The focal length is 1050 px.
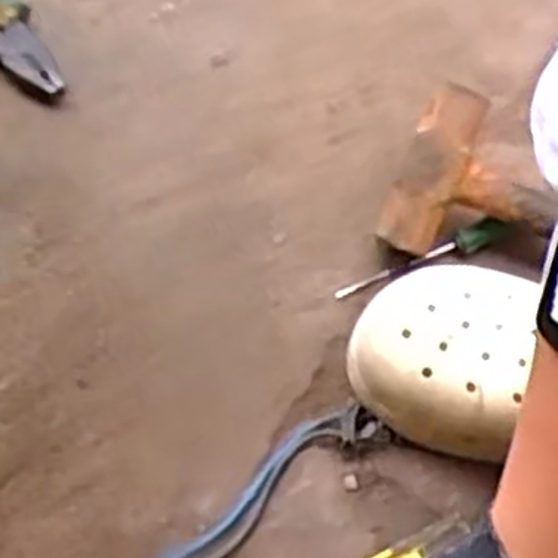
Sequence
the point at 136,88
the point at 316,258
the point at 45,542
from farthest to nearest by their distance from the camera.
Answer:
the point at 136,88
the point at 316,258
the point at 45,542

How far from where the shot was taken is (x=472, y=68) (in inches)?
27.89

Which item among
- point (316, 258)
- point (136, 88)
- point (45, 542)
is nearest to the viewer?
point (45, 542)

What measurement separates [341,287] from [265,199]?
80 millimetres

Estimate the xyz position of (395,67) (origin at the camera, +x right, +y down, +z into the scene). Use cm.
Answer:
(8.0, -14.4, 71.0)

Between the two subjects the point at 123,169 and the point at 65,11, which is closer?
the point at 123,169

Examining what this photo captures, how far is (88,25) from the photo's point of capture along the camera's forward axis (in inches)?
29.62

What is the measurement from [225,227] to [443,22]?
0.218 metres

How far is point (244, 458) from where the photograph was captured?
0.595 meters

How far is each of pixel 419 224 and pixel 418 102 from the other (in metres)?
0.113

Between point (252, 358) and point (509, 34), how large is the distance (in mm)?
294

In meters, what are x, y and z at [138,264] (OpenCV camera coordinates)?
(-0.088, -0.009, 0.656)

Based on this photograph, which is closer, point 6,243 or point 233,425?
point 233,425

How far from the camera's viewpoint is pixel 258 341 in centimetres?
62.8

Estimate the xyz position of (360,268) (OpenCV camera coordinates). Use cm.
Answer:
(5.1, -0.6, 64.9)

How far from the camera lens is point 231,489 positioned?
1.926 ft

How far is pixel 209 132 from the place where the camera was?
692 mm

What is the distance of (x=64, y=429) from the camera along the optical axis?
0.610 m

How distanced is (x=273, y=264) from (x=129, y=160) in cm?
12.2

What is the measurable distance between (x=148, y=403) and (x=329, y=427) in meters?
0.106

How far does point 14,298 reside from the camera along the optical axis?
25.57 inches

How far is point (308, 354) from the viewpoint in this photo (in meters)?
0.623

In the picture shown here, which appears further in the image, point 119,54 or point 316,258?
point 119,54
